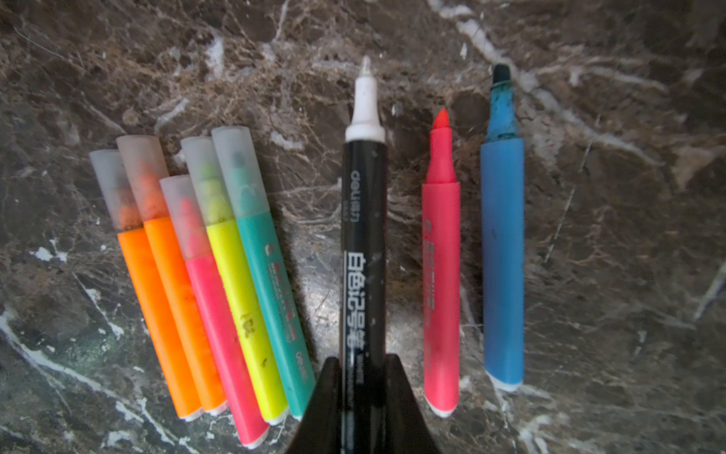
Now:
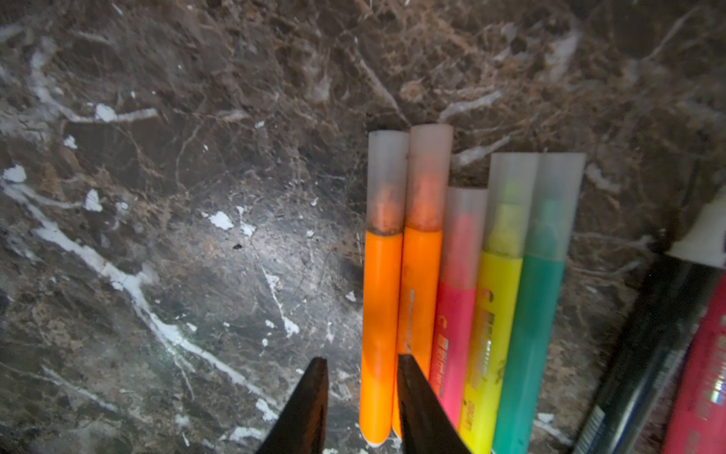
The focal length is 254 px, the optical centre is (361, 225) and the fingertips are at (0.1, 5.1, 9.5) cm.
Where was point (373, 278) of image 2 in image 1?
[133, 269]
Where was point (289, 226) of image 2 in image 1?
[88, 246]
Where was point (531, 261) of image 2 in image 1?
[240, 221]
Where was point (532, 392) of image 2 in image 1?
[281, 337]
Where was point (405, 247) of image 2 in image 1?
[148, 237]
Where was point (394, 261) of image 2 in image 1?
[144, 251]
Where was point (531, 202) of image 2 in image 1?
[221, 174]
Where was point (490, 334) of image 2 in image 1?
[227, 294]
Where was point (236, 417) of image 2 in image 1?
[106, 423]
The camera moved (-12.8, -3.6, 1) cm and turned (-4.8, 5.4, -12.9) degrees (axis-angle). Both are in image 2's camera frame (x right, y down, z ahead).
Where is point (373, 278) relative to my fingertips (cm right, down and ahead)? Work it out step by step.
Match in image 1: (133, 269)
Lens distortion: small
Without the rotation = (133, 269) rotated by (4.8, -5.4, 12.9) degrees = (84, 191)
Parallax in x = 84 - 373 = -289 px
Pixels from centre = 84 - 361 = -277 px
Depth = (focal length * move right - pixels from centre * move ahead) / parallax = (254 * (-12.8) - (-277) * 1) / (-289) = (-3251.2 - (-277)) / (-289) = -2974.2 / (-289) = 10.3 cm
Right of the camera = (x - centre x) * depth / focal length = (373 - 361) * 10.3 / 254 = 0.5 cm
Down from the camera = (y - centre y) * depth / focal length = (278 - 225) * 10.3 / 254 = 2.1 cm
Offset = (right, down, depth) - fingertips = (0.5, 2.1, 10.3) - (0.1, 5.1, 9.5) = (0.4, -3.0, 0.8) cm
Between the fingers? no
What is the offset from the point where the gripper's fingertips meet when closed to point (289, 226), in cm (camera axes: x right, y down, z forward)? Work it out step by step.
Match in image 1: (88, 246)
Lens distortion: small
Without the rotation = (88, 246) rotated by (4.8, -5.4, 12.9) degrees = (33, 154)
Parallax in x = 33 - 289 = -256 px
Pixels from centre = 33 - 361 = -328 px
Depth = (focal length * move right - pixels from centre * move ahead) / parallax = (254 * (-12.8) - (-328) * 1) / (-256) = (-3251.2 - (-328)) / (-256) = -2923.2 / (-256) = 11.4 cm
Right of the camera = (x - centre x) * depth / focal length = (289 - 361) * 11.4 / 254 = -3.2 cm
Down from the camera = (y - centre y) * depth / focal length = (226 - 225) * 11.4 / 254 = 0.0 cm
Offset = (right, down, depth) - fingertips = (-3.2, 0.0, 11.4) - (0.1, 5.1, 9.5) = (-3.3, -5.1, 1.9) cm
Between the fingers? no
